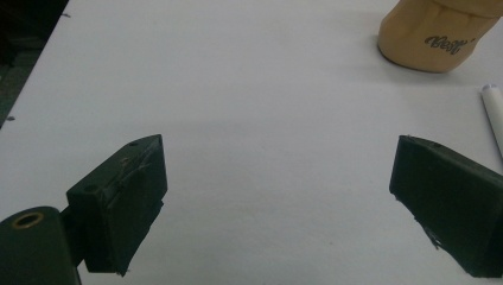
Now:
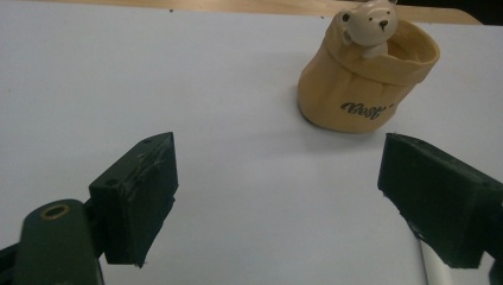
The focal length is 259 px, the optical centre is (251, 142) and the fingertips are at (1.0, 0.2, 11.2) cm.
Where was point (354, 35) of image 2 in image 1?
out of view
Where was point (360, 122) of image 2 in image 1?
[440, 57]
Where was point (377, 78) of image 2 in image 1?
[465, 10]
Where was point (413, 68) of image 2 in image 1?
out of view
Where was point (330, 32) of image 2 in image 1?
out of view
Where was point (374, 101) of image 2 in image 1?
[457, 34]
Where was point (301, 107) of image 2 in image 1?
[382, 48]
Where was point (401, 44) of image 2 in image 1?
out of view
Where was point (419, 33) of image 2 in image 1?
out of view
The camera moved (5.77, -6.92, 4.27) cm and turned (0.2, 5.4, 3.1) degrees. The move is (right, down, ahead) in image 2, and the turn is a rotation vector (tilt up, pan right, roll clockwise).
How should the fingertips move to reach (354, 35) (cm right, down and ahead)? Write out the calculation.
In image 1: out of view, so can't triangulate
Depth ≈ 15.7 cm
Right of the camera = (x - centre x) * depth / focal length = (354 - 251) * 15.7 / 259 = 6.2 cm
Down from the camera = (y - centre y) * depth / focal length = (35 - 142) * 15.7 / 259 = -6.5 cm
Offset = (right, down, depth) - fingertips = (6.2, -6.5, 15.7) - (1.0, 0.2, 11.2) = (5.2, -6.7, 4.5) cm
Is that point where the fingertips would close? no
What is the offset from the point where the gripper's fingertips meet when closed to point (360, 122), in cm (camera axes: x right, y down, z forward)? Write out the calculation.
In image 1: (440, 57)
Lens distortion: small
With the camera's turn undone = (440, 57) rotated by (-0.2, -5.4, -3.1) degrees = (400, 54)
Parallax in y = 54 - 122 = -68 px
Pixels from centre = 54 - 142 = -88 px
Depth = (focal length * move down - pixels from centre * move ahead) / parallax = (259 * (-6.92) - (-88) * 4.27) / (-68) = (-1792.28 - (-375.76)) / (-68) = -1416.52 / (-68) = 20.8 cm
Right of the camera = (x - centre x) * depth / focal length = (360 - 251) * 20.8 / 259 = 8.8 cm
Down from the camera = (y - centre y) * depth / focal length = (122 - 142) * 20.8 / 259 = -1.6 cm
Offset = (right, down, depth) - fingertips = (8.8, -1.6, 20.8) - (1.0, 0.2, 11.2) = (7.8, -1.8, 9.6) cm
Is that point where the fingertips would close? no
